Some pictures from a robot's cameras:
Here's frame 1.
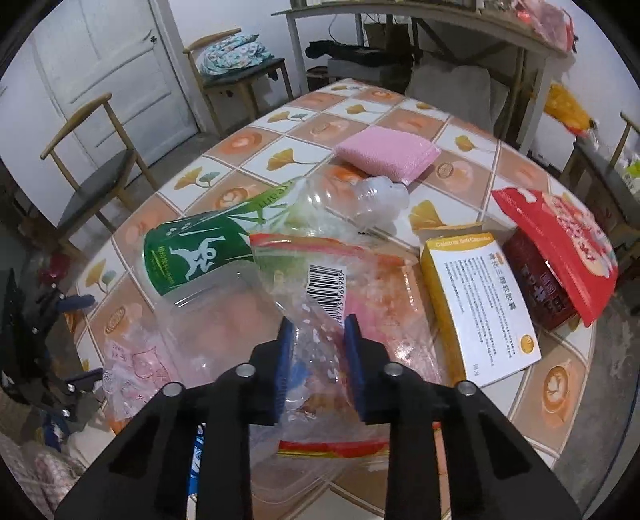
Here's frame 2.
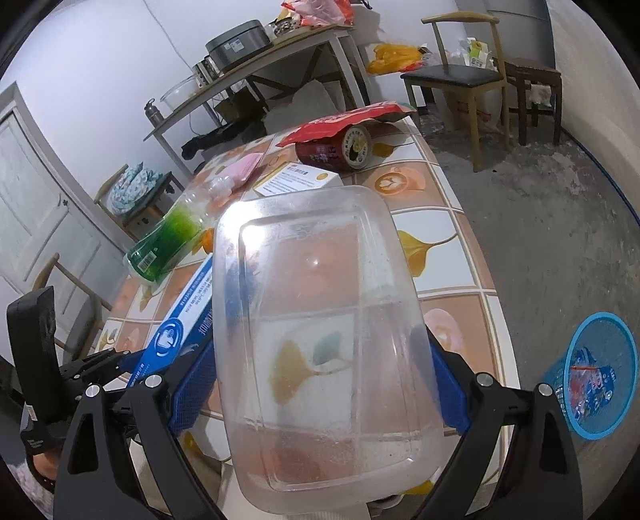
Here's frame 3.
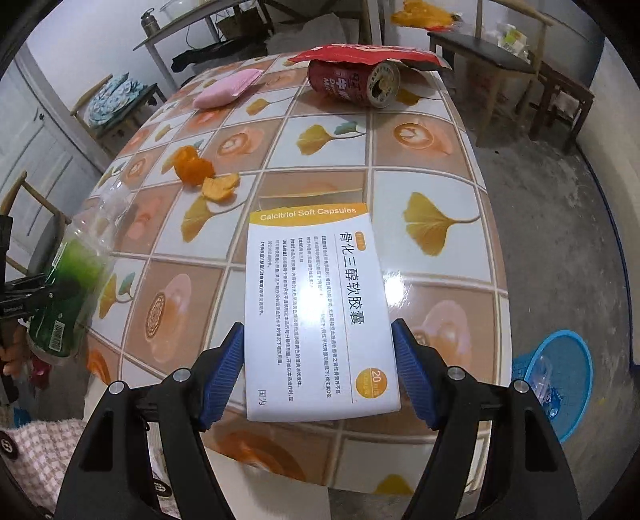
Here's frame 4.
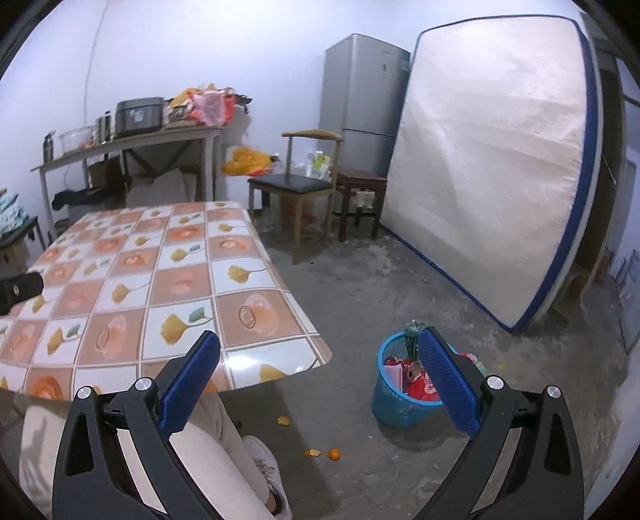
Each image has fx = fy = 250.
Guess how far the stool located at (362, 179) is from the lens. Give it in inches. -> The camera is 57 inches from the stool located at (362, 179).
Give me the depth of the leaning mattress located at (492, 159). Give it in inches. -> About 38 inches.
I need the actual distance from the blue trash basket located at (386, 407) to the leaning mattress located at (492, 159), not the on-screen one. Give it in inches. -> Straight line: 50 inches.
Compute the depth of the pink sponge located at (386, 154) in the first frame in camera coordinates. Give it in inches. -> Looks like 10 inches.
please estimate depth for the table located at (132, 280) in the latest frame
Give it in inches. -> Roughly 12 inches.
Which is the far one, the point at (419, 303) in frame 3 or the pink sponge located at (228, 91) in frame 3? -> The pink sponge located at (228, 91) in frame 3, I'd say.
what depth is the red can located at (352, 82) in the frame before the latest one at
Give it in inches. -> Looks like 8 inches.
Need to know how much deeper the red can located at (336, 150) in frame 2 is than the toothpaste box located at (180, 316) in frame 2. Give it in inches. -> The red can located at (336, 150) in frame 2 is farther by 3 inches.
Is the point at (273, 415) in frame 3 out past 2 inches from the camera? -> yes
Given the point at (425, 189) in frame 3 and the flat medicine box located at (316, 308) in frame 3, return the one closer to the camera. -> The flat medicine box located at (316, 308) in frame 3 is the nearer one.
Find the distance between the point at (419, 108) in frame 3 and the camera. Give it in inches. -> Estimated at 9 inches.
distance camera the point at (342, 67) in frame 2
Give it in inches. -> Approximately 27 inches.
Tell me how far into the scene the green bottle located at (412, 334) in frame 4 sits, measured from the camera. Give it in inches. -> I'd say 23 inches.
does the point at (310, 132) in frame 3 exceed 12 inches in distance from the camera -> no
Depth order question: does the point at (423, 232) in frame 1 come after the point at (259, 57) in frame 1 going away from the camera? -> no
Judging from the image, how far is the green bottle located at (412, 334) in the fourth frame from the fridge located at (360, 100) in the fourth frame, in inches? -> Approximately 70 inches.
